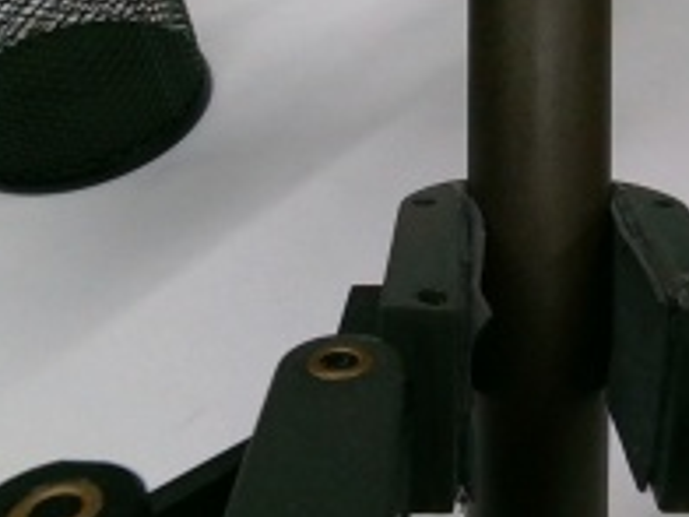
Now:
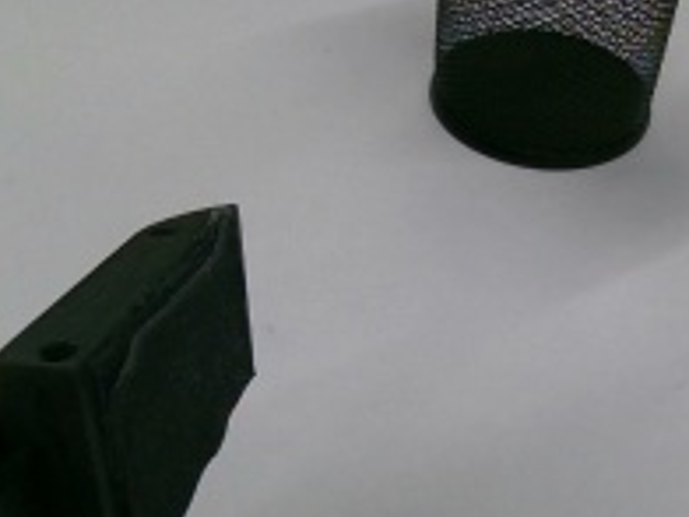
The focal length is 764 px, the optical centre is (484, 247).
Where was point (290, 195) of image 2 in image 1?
out of view
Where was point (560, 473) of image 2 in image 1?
out of view
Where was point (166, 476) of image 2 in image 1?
on the gripper
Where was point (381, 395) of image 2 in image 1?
out of view
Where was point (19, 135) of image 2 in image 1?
out of view
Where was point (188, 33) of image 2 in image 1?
out of view
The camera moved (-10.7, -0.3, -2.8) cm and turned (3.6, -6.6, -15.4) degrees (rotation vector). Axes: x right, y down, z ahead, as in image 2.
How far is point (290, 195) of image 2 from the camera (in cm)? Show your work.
In image 1: out of view, so can't triangulate
Estimated depth ≈ 24.1 cm
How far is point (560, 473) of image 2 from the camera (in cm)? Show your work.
In image 1: out of view, so can't triangulate
Estimated depth ≈ 18.2 cm
